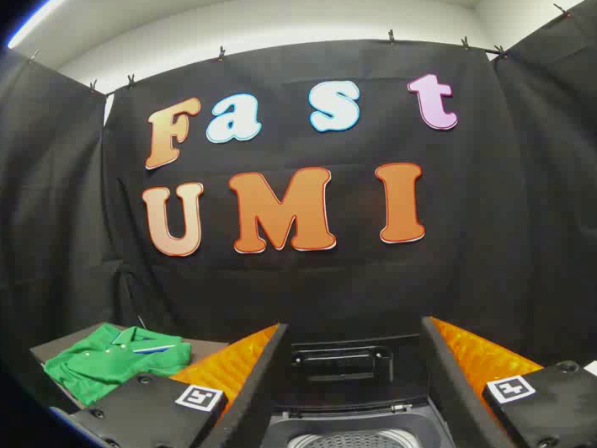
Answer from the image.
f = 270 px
How far off is the spot at (234, 111) from whoever took this picture, in centimetres?
About 100.1 cm from the camera.

Say whether the spot at (239, 36) is located less than 80 cm from the camera that shot this.
Nope

what is distance of the spot at (303, 146) to the camera
I need it in centimetres.
Maybe 95.3 cm.

How far from the camera would you say the spot at (241, 110) is, in centimetres?
It's 99.6 cm away.

How far does the spot at (506, 178) lie from the point of view of this shot, in centimetres?
82.2 cm or so.

the camera and the spot at (374, 109) more than 200 cm apart?
Nope

Range to the spot at (266, 152), in centimetres?
97.7 cm from the camera.

Say how far the spot at (506, 178) is from the spot at (239, 36). I need it in centimetres.
Roughly 148.7 cm.

